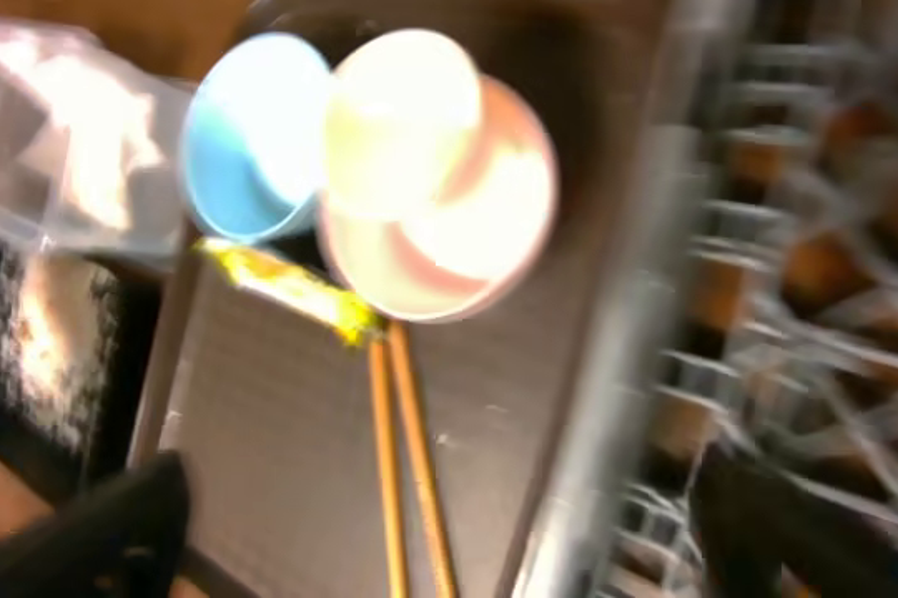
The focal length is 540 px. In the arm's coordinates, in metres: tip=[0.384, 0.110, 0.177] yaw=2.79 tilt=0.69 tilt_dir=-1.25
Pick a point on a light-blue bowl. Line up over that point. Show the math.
Light-blue bowl: pixel (253, 135)
Going straight down, the gripper lands at: (561, 426)
Offset right in the picture: about -0.226 m
Offset up in the picture: about 0.169 m
Picture right, in the arm's axes = (cos(yaw), sin(yaw)) = (cos(2.79), sin(2.79)) = (-0.939, 0.344)
Picture up, in the arm's axes = (-sin(yaw), cos(yaw)) = (-0.344, -0.939)
Move = offset right * picture right + offset up * picture up = -0.226 * (-0.939, 0.344) + 0.169 * (-0.344, -0.939) = (0.154, -0.236) m
Goal = tip + move = (0.384, 0.110) + (0.154, -0.236) = (0.538, -0.126) m
Length of the move = sqrt(0.154^2 + (-0.236)^2) = 0.282 m
Lined up before moving (within 0.02 m)? 0.282 >= 0.02, so no
